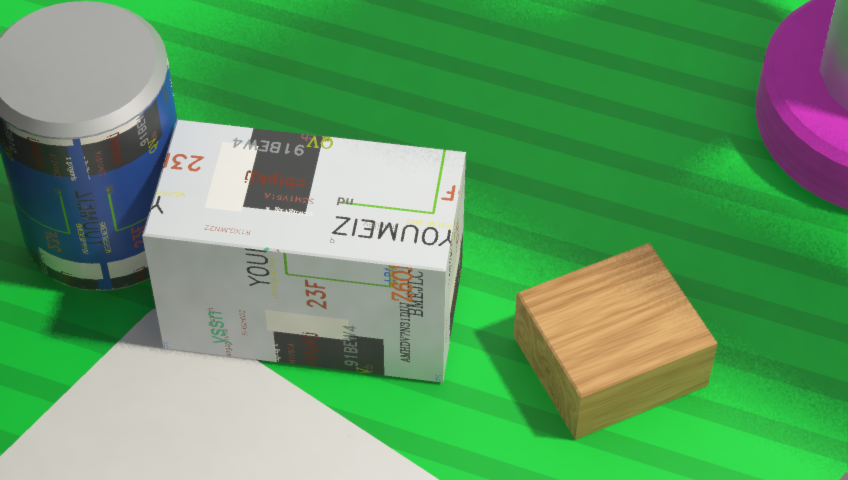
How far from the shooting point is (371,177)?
750 millimetres

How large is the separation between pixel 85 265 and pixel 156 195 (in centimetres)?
7.0

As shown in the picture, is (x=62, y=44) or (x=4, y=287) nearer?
(x=62, y=44)

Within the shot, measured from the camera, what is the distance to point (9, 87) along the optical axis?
74.0 centimetres

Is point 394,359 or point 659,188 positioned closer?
point 394,359

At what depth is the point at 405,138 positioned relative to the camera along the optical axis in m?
0.869

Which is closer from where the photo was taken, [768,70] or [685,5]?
[768,70]

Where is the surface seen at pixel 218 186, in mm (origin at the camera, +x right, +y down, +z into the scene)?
(-82, -21, 747)

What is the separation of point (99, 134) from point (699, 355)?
25.6 centimetres

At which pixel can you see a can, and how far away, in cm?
(85, 138), 73.1 cm

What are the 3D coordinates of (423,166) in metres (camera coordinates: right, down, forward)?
(0.000, -0.030, 0.754)

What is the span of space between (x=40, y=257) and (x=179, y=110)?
0.111 metres

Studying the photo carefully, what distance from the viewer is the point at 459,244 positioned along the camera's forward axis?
0.787 meters

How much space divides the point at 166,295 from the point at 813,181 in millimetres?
293

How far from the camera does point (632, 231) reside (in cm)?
83.7

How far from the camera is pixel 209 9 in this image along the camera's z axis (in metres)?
0.919

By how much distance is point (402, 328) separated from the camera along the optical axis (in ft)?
2.486

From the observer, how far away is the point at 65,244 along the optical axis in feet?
2.581
